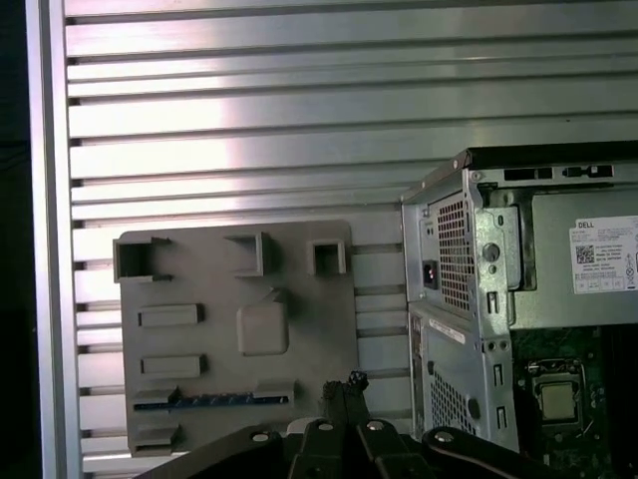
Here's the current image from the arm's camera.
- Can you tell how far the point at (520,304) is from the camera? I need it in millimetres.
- 220 mm
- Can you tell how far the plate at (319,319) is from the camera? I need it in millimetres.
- 371 mm
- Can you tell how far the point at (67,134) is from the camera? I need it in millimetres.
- 380 mm
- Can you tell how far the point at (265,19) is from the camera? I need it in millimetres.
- 384 mm
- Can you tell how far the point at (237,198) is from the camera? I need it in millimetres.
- 380 mm
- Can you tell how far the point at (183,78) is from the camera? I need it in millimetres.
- 383 mm
